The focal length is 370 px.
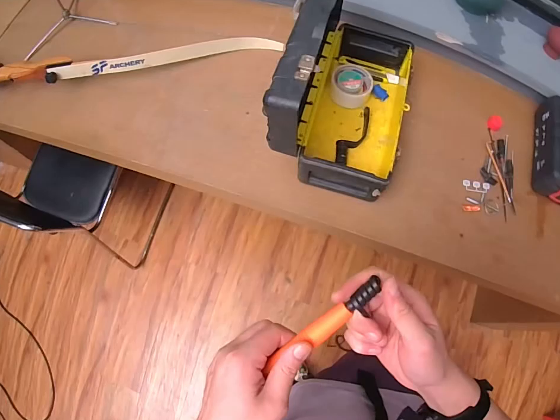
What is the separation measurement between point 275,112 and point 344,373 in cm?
45.5

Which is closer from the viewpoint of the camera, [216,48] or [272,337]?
[272,337]

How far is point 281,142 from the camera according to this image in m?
0.59

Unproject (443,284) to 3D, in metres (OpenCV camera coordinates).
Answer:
(0.717, 0.318, 1.473)

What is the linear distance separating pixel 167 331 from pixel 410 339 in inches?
53.81

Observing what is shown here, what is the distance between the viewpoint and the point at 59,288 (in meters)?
1.47

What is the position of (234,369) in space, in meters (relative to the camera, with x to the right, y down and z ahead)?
(-0.039, 0.130, 0.280)

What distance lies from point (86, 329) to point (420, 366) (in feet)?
5.09

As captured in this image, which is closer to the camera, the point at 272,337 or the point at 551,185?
the point at 272,337

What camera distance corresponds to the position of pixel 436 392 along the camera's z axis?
29.0 cm

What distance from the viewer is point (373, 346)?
0.32 m

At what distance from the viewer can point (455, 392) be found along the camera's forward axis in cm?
28.4

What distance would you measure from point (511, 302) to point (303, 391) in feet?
4.50

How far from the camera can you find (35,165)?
1.17 m

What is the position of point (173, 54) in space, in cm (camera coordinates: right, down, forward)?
(-25.7, -37.5, 79.5)

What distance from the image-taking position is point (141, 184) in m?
1.58

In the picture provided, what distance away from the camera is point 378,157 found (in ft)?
2.51

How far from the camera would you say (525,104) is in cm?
80.3

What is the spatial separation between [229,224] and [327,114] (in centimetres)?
86.0

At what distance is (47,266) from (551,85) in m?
2.04

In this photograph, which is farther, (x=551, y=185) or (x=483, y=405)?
(x=551, y=185)
